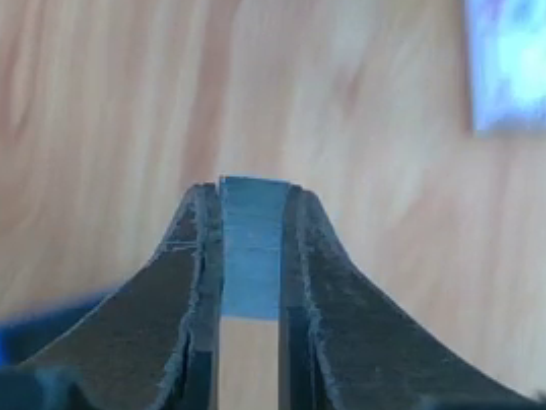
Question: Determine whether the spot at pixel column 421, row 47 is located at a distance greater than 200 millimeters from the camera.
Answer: Yes.

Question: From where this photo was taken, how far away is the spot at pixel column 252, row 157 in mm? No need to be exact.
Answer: Roughly 411 millimeters from the viewpoint.

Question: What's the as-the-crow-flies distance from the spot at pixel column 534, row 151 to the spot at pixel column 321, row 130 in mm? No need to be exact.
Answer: I get 98 millimeters.

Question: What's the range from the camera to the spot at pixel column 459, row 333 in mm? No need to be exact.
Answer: Around 403 millimeters.

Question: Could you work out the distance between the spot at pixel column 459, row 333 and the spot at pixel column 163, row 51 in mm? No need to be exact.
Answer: 189 millimeters

